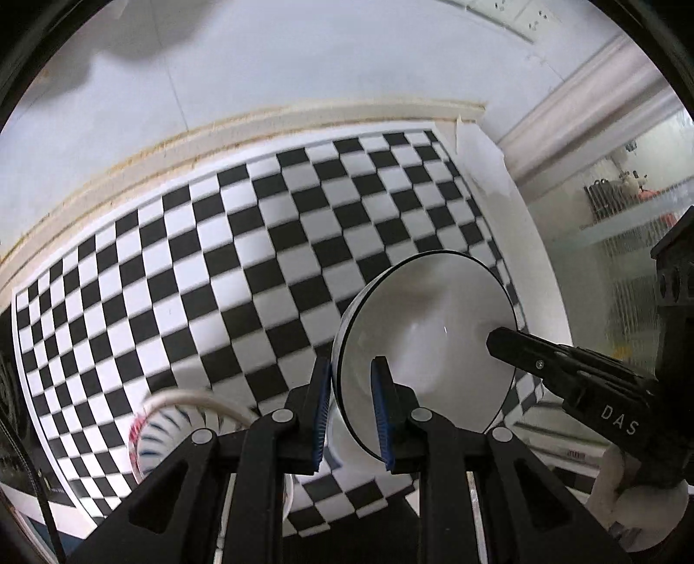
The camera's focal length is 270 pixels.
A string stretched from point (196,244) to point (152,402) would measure 19.3 centimetres.
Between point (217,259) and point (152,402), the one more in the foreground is point (152,402).
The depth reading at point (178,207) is 28.6 centimetres.
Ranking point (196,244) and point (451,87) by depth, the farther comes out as point (451,87).
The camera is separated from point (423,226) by 35.5 centimetres.
